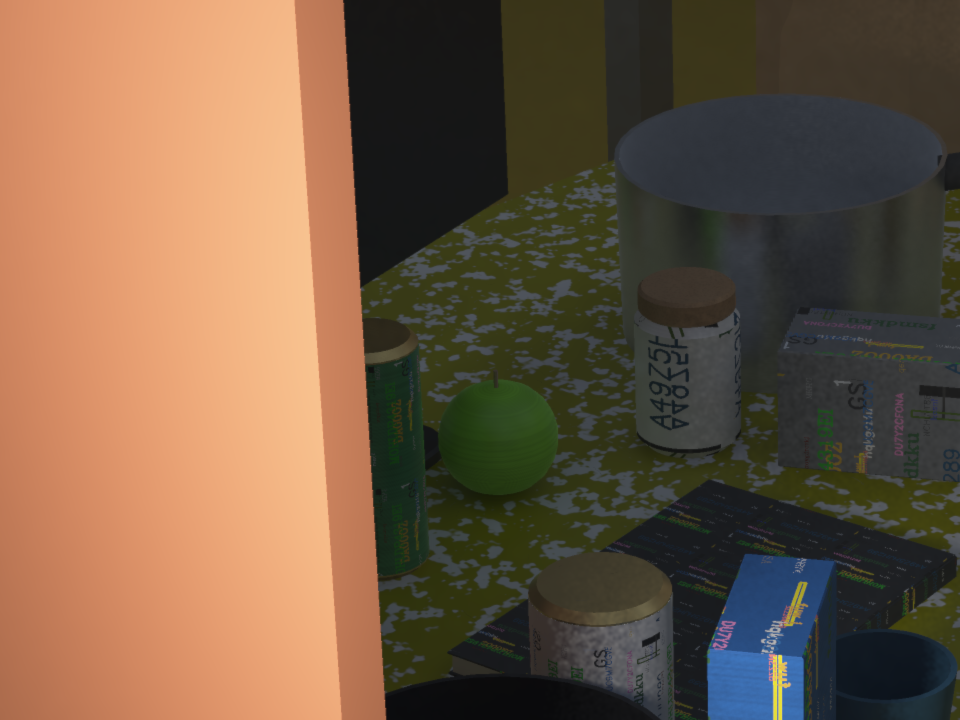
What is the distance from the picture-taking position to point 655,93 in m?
3.54

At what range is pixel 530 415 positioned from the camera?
6.193ft

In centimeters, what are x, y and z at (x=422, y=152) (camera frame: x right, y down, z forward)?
(-3.4, -12.3, 202.7)

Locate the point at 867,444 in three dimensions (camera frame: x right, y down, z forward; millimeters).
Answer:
(217, 47, 1913)

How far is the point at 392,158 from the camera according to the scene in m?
2.00

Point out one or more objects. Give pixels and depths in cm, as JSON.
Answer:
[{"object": "pot", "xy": [786, 176], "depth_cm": 216.9}]

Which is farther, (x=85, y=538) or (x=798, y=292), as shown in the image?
(x=798, y=292)

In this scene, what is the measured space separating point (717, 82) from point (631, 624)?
2.78 metres

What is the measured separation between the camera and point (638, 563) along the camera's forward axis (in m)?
1.58

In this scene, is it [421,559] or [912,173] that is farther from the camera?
[912,173]

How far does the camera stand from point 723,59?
14.272ft

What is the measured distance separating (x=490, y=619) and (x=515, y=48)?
8.813ft

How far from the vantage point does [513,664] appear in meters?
1.72

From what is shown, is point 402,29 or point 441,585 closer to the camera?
point 441,585

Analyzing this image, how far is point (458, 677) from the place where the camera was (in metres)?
1.54

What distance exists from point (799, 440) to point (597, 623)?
41.3 centimetres

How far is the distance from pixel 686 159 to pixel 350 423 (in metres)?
1.01

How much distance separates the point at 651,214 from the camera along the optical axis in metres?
2.02
